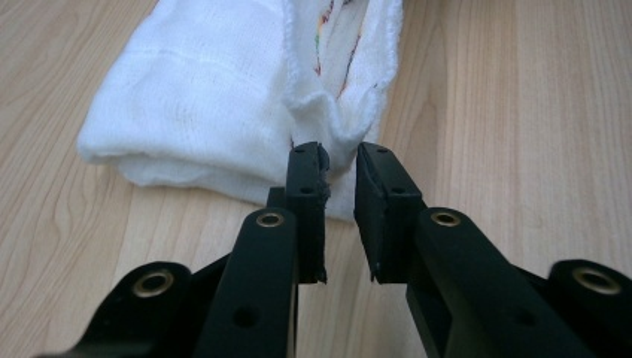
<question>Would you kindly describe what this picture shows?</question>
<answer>A black two-fingered gripper is positioned at the edge of a folded white cloth with some coloured markings, lying on a light wood-grain surface.</answer>
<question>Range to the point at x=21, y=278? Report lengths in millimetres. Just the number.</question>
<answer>140</answer>
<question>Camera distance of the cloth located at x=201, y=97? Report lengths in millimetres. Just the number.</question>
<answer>128</answer>
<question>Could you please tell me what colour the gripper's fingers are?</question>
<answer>Black</answer>
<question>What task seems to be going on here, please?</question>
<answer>Handling a folded cloth</answer>
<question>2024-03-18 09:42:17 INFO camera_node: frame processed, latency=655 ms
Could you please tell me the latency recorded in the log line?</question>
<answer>The recorded latency is 655 ms.</answer>
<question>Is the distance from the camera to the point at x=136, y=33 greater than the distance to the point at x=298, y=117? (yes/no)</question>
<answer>yes</answer>
